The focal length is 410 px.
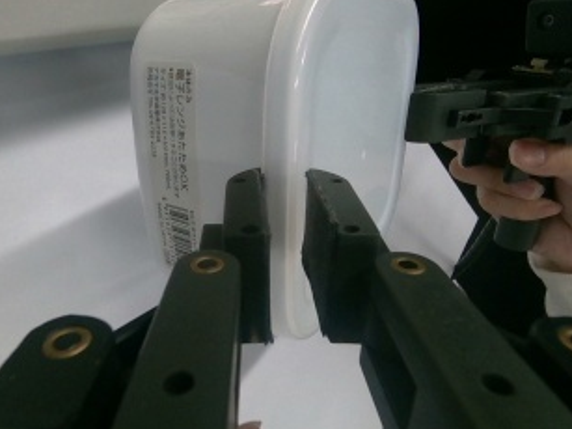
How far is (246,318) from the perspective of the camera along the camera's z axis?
0.276ft

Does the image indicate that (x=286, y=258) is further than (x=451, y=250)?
No

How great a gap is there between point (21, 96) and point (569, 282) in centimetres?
35.8

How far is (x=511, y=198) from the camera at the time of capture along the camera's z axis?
0.27 metres

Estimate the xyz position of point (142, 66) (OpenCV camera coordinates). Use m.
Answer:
(-0.054, -0.056, 0.149)

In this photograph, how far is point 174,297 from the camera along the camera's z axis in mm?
64

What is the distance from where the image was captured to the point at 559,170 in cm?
22.5

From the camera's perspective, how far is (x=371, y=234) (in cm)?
8.2

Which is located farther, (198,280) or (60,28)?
(60,28)

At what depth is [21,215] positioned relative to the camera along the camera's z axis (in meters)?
0.17

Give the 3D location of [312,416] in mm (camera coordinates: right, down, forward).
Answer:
(15, 123, 246)

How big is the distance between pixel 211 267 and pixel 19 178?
0.514 feet

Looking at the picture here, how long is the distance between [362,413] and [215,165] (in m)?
0.22

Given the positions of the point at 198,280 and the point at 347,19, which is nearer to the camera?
the point at 198,280

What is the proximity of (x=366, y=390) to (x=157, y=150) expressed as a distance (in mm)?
224

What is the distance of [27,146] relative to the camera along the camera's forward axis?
0.618ft

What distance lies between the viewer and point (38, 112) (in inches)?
7.80

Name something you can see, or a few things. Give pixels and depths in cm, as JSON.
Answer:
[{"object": "printed label", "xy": [177, 166], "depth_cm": 15.4}]
